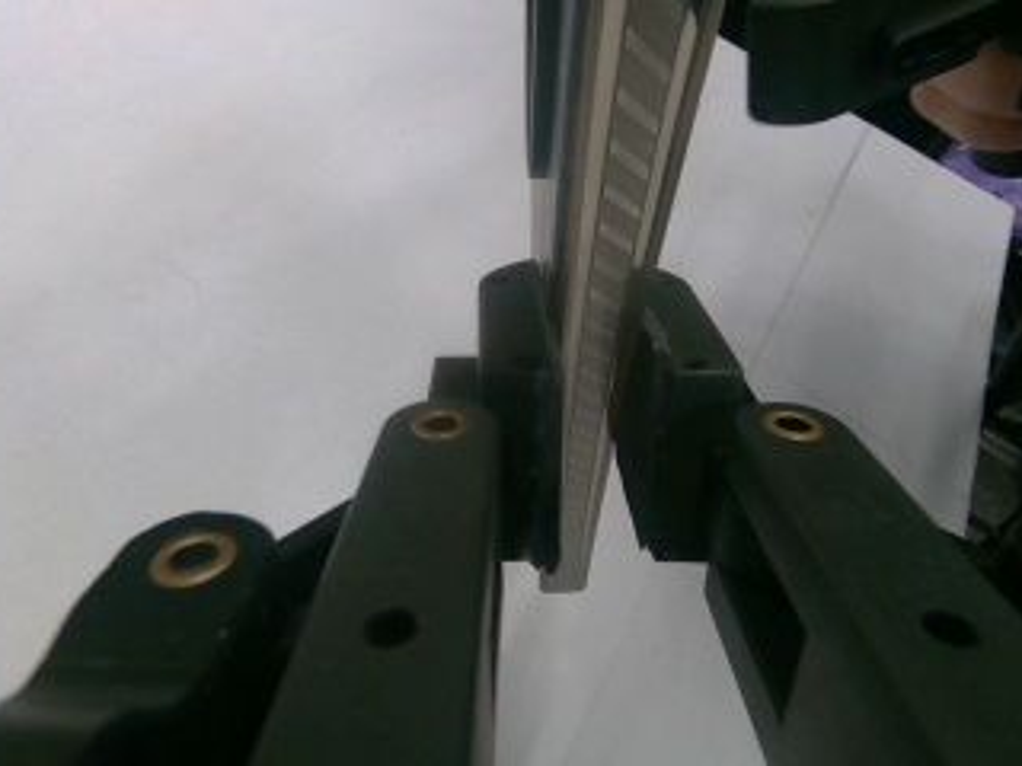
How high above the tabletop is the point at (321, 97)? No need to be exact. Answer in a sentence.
It's 0mm up.
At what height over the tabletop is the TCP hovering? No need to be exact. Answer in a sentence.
I'd estimate 127mm.
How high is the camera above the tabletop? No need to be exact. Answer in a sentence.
It's 209mm up.
